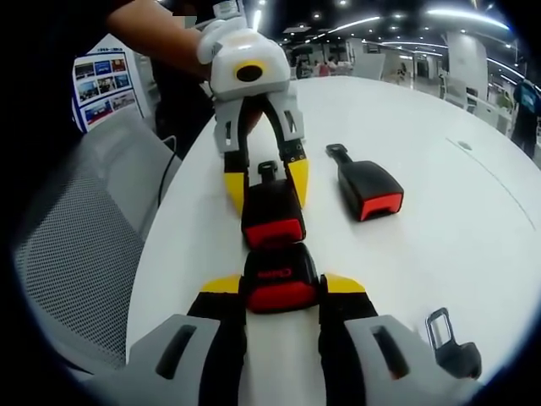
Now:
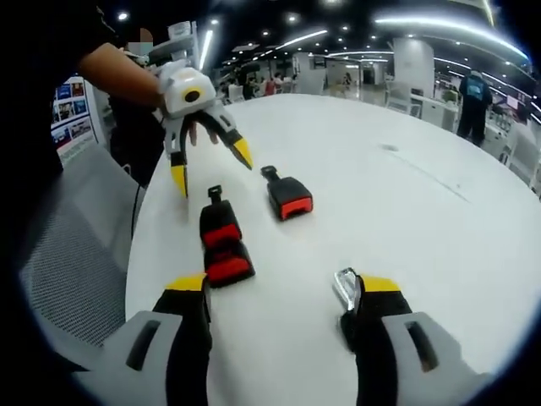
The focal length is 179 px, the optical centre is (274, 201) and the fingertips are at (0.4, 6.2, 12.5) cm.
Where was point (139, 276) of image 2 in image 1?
[153, 270]
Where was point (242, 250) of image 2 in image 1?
[305, 259]
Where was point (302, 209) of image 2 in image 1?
[387, 208]
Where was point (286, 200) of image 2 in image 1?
[371, 194]
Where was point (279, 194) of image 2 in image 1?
[359, 185]
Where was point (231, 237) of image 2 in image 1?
[290, 236]
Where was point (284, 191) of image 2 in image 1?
[366, 181]
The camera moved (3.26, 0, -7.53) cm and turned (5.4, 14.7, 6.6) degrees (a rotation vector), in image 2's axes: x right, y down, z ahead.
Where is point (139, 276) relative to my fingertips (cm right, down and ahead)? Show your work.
Match in image 1: (153, 270)
Lens distortion: too large to triangulate
Depth by eye ≈ 19.7 cm
Right of the camera ≈ -20.6 cm
Down from the camera ≈ 11.5 cm
From the fingertips = (right, down, depth) − fingertips = (-20.6, 11.5, 19.7) − (0.4, 6.2, 12.5) = (-21.0, 5.3, 7.2) cm
Is that point where the fingertips would close? no
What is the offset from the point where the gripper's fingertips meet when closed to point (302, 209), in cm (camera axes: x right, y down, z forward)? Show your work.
Match in image 1: (387, 208)
Lens distortion: too large to triangulate
Depth by eye ≈ 25.1 cm
Right of the camera = (x − centre x) × depth ÷ focal length = (302 − 274) × 25.1 ÷ 179 = 3.9 cm
Down from the camera = (y − centre y) × depth ÷ focal length = (209 − 201) × 25.1 ÷ 179 = 1.1 cm
From the fingertips = (right, down, depth) − fingertips = (3.9, 1.1, 25.1) − (0.4, 6.2, 12.5) = (3.5, -5.1, 12.6) cm
Is that point where the fingertips would close? no
